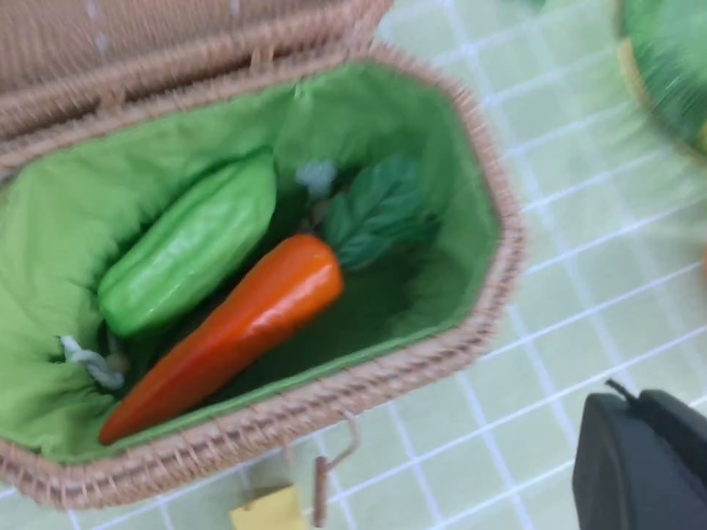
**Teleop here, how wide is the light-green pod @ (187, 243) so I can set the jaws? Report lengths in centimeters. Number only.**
4.8

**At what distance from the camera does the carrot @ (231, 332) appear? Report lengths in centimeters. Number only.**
33.2

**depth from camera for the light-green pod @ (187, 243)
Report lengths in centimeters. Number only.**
35.0

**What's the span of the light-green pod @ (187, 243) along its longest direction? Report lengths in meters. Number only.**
0.125

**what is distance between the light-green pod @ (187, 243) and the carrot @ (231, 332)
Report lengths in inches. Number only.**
2.2

